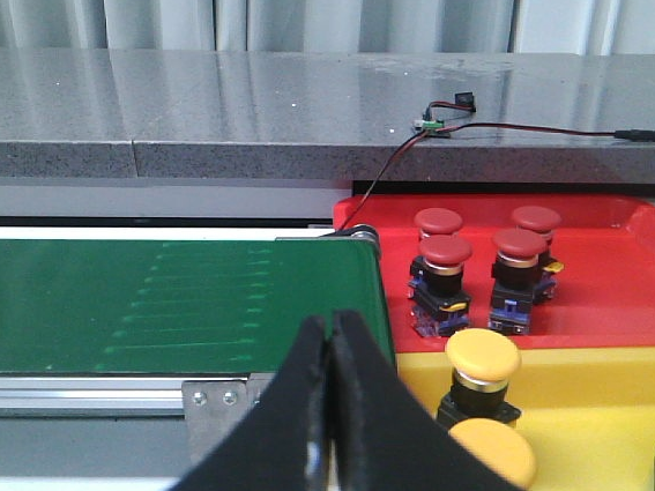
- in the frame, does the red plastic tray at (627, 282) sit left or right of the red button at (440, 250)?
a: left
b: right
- b
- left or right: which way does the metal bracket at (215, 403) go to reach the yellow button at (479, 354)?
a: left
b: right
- b
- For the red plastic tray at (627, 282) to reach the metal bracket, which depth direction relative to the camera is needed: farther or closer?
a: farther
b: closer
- b
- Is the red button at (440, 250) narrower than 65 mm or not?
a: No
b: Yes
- b
